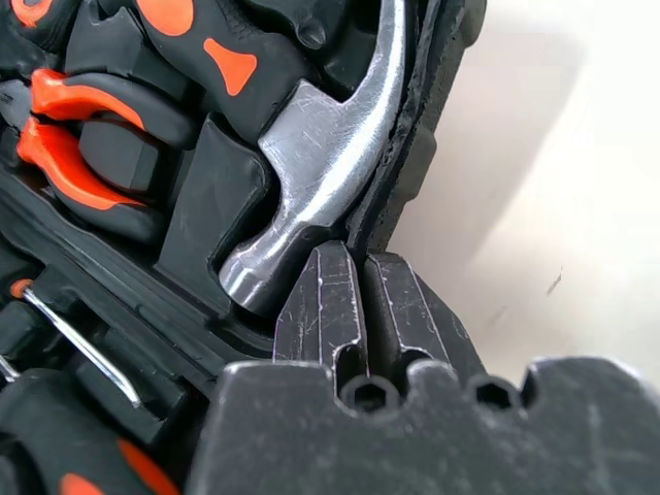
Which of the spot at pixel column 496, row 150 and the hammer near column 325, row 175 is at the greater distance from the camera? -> the spot at pixel column 496, row 150
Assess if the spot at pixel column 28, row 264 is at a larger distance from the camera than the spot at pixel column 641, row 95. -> yes
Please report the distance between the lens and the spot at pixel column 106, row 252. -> around 14.5 cm
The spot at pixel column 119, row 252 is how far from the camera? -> around 14.3 cm
